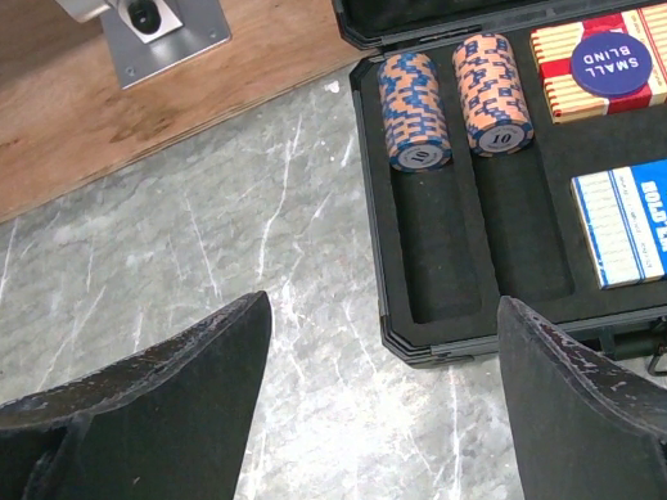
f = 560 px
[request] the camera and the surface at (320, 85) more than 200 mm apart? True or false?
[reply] true
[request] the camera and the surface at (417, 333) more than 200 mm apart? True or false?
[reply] true
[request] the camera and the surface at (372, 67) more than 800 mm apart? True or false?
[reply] false
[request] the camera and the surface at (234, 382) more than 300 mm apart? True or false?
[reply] false
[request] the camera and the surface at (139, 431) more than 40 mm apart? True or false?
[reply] true
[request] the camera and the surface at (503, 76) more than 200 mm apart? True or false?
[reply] true
